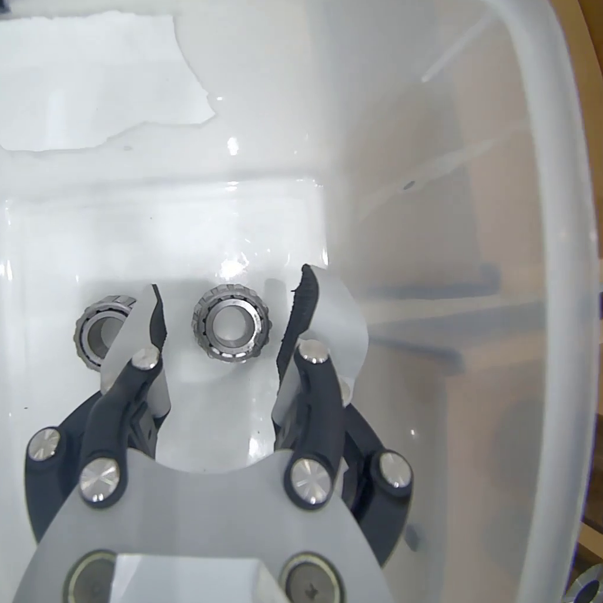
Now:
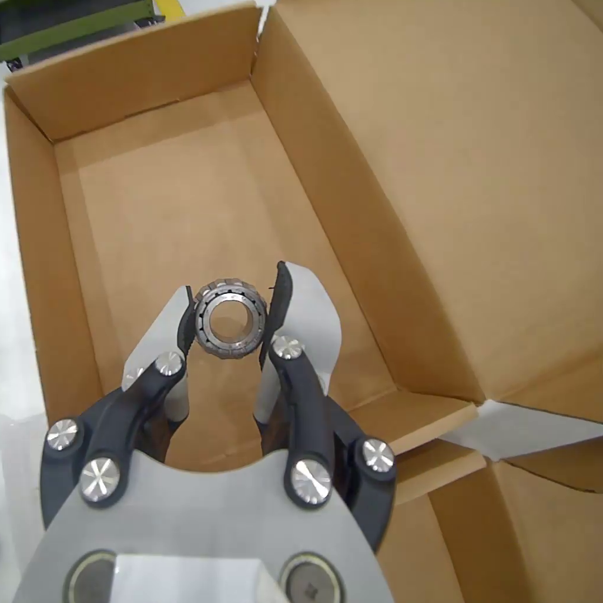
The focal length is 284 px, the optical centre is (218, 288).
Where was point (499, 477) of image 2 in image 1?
out of view
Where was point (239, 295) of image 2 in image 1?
moved
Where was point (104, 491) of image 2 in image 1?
on the gripper
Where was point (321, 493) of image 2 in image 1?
on the gripper
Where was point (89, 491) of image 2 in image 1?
on the gripper
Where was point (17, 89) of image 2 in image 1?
out of view
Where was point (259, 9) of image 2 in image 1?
out of view
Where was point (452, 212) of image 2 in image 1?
out of view
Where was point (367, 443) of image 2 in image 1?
on the gripper
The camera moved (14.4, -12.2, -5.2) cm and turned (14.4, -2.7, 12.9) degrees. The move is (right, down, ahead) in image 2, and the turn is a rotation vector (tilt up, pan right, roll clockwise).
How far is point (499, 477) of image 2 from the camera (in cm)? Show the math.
Same point in image 1: out of view, so can't triangulate
Estimated depth ≈ 11.9 cm
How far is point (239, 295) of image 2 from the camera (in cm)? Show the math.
Same point in image 1: it moved, so can't triangulate
Estimated depth ≈ 12.2 cm
